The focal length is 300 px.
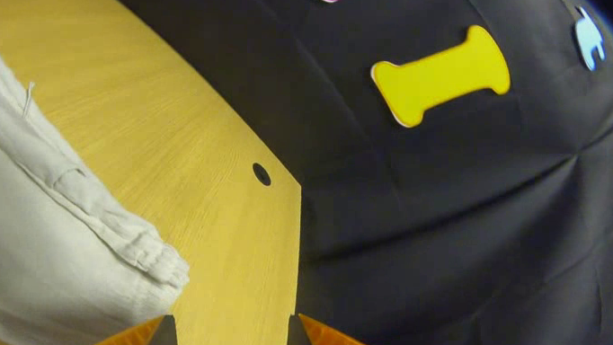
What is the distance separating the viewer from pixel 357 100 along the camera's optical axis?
22.09 inches

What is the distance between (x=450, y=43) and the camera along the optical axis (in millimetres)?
449

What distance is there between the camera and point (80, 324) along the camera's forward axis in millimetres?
137

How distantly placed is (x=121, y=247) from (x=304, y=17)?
50.6cm

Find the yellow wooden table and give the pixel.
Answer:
(162, 110)

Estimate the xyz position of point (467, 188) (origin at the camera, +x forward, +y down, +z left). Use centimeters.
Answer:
(65.3, 3.3, -41.8)

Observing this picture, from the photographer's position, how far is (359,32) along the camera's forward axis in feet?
1.545

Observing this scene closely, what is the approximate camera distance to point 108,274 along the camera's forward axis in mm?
185

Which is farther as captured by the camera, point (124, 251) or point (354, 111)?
point (354, 111)

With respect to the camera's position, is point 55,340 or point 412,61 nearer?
point 55,340

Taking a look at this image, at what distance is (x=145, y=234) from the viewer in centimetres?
23.4

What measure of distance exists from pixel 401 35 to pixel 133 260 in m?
0.567

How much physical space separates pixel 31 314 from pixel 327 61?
59.0cm

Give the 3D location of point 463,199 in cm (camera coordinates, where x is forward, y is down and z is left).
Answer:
(67.5, 6.5, -41.9)

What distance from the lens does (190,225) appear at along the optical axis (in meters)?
0.322

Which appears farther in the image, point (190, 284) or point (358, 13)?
point (358, 13)

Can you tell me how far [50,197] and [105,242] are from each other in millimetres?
68

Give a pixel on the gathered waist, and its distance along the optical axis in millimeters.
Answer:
(146, 253), 225 millimeters

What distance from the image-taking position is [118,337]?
0.087m
